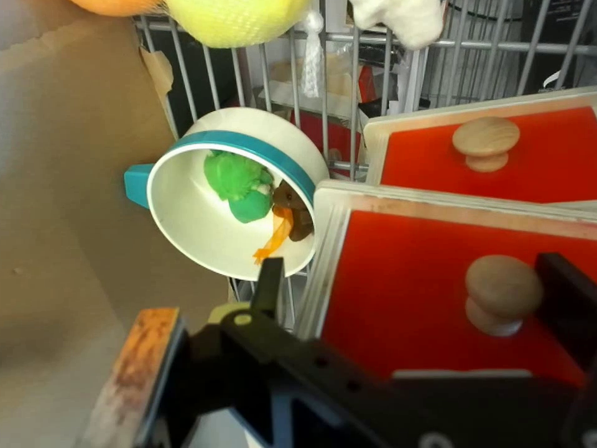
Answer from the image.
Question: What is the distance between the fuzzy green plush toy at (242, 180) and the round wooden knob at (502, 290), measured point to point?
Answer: approx 225 mm

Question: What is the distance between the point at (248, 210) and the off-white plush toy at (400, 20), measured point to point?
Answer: approx 178 mm

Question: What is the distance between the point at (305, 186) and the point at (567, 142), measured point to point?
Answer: approx 152 mm

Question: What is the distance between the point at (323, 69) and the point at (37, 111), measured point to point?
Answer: approx 170 mm

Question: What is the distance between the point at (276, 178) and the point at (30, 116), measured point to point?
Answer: approx 163 mm

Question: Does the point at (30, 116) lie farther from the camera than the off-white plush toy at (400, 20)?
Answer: yep

